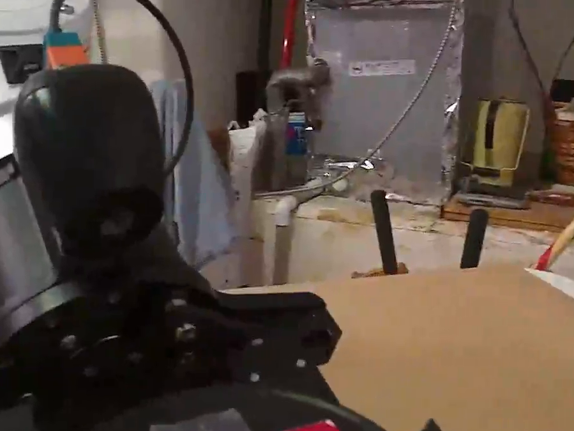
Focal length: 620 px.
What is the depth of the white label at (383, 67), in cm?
139.7
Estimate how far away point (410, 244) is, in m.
1.23
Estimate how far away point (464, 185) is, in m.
1.36
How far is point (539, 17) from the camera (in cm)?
159.0
